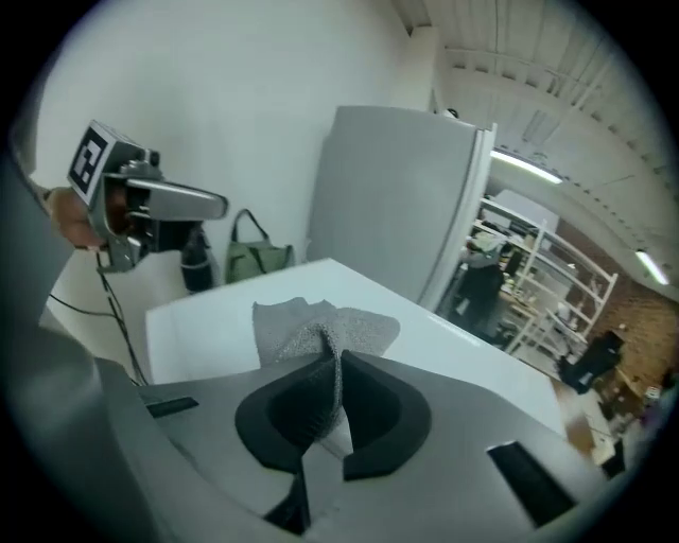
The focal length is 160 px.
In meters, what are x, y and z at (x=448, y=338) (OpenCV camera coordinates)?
(0.159, 0.101, 0.196)

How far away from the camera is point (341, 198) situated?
67.3cm

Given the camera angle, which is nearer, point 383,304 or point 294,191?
point 383,304

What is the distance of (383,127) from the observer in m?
0.492

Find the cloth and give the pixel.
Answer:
(317, 329)

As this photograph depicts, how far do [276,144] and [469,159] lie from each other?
0.729 m

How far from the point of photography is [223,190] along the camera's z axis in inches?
18.71

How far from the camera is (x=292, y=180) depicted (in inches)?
26.68

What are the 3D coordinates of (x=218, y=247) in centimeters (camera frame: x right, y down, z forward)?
(-48.3, -8.8, 54.5)

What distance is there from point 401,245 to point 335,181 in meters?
0.399

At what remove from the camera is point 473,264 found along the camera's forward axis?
1.123m

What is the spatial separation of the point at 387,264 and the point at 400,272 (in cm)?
6.1

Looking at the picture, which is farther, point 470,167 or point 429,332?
point 470,167

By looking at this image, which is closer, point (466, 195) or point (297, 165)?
point (466, 195)

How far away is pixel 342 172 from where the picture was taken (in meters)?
0.632

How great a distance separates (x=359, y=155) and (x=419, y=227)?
0.383m

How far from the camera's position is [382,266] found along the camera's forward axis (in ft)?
2.170

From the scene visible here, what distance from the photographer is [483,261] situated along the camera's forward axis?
1062mm
